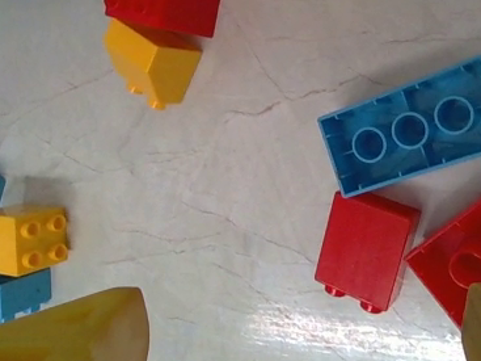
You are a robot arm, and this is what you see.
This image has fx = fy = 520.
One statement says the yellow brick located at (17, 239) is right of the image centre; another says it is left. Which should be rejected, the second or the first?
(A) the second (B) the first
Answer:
B
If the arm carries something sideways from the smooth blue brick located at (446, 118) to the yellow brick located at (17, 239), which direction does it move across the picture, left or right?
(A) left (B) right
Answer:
A
